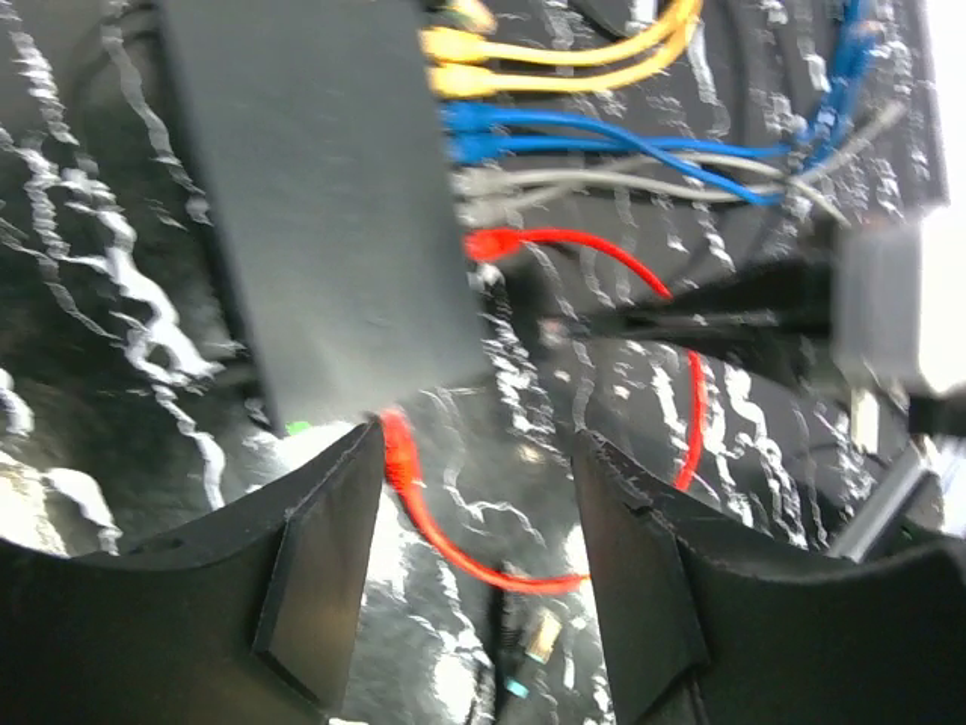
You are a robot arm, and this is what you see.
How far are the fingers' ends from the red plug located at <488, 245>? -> Around 15.1 centimetres, I'd say.
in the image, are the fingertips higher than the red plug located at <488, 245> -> No.
